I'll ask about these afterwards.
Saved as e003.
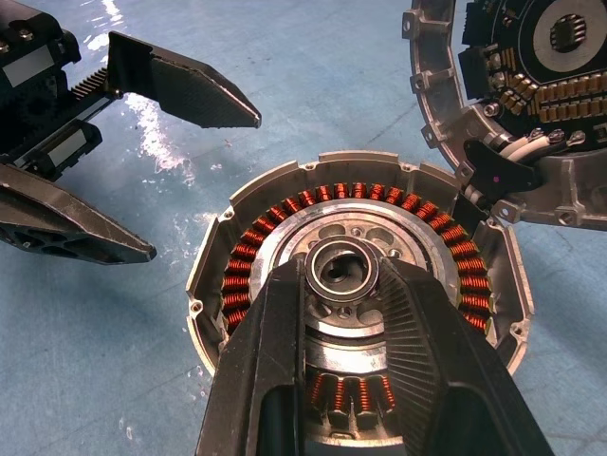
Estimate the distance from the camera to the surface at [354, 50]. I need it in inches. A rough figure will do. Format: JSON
{"answer_in": 10}
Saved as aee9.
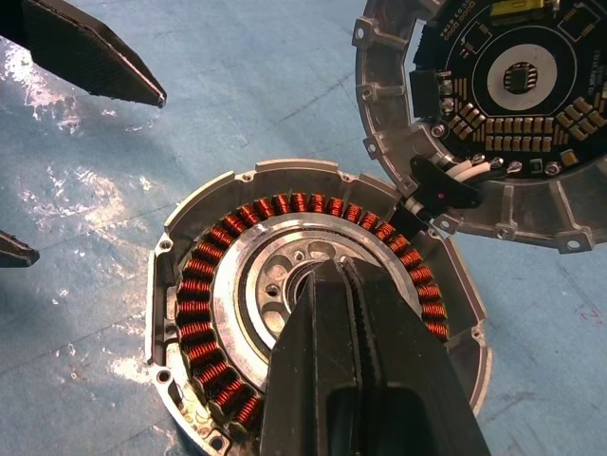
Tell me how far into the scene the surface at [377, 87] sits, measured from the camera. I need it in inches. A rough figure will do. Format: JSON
{"answer_in": 5}
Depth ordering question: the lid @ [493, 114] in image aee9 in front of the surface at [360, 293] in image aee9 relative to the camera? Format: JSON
{"answer": false}
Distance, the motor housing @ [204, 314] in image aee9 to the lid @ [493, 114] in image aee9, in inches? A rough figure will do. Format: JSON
{"answer_in": 4}
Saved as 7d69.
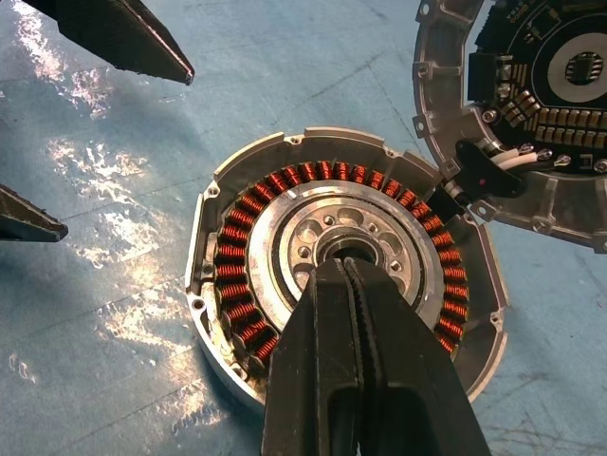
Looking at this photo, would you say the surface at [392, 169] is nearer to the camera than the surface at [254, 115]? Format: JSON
{"answer": true}
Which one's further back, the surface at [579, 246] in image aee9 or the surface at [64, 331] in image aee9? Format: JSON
{"answer": "surface at [64, 331] in image aee9"}
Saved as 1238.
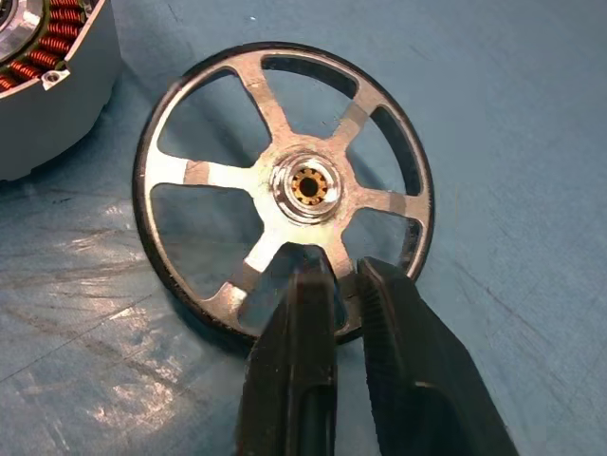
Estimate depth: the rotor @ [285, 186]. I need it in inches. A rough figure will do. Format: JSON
{"answer_in": 4}
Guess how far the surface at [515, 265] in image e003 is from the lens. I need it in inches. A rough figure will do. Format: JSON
{"answer_in": 4}
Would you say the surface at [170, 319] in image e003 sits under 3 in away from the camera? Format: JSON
{"answer": false}
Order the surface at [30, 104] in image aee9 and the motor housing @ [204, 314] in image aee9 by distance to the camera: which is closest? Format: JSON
{"answer": "motor housing @ [204, 314] in image aee9"}
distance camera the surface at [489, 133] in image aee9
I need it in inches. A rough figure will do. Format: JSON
{"answer_in": 4}
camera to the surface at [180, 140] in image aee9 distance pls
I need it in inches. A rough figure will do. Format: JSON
{"answer_in": 7}
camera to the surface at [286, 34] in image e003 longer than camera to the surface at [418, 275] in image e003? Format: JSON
{"answer": true}
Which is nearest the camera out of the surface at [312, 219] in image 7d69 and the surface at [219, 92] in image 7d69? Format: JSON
{"answer": "surface at [312, 219] in image 7d69"}
